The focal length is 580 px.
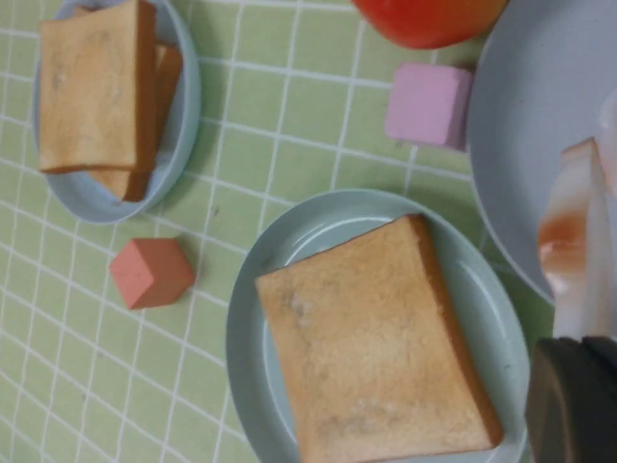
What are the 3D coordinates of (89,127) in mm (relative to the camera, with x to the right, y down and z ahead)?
(-155, -73, 426)

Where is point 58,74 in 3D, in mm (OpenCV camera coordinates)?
(-186, -117, 451)

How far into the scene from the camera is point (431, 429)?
0.277m

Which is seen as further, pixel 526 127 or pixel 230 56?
pixel 230 56

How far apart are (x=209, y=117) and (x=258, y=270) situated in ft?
0.387

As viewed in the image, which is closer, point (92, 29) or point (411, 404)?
point (411, 404)

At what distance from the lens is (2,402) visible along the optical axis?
1.864ft

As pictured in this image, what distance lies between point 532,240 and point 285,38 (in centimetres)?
19.8

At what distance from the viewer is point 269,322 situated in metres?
0.342

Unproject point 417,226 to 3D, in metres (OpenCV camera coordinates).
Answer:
(0.054, -0.002, 0.287)

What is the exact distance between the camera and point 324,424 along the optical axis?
0.316m

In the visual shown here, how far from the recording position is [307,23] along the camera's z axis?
1.164 ft

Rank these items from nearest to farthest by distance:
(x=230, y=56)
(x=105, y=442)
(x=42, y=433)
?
1. (x=230, y=56)
2. (x=105, y=442)
3. (x=42, y=433)

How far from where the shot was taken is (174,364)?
423mm

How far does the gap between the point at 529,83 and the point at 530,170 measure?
0.040 m

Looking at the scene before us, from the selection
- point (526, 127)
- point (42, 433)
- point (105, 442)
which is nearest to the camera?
point (526, 127)

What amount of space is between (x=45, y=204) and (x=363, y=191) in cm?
34.1

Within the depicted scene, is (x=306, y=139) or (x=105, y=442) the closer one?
(x=306, y=139)

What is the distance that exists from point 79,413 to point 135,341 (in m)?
0.098

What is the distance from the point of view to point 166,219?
1.409 feet

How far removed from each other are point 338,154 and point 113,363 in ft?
0.847

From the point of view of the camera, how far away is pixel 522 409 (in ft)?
0.863

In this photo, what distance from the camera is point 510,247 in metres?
0.258
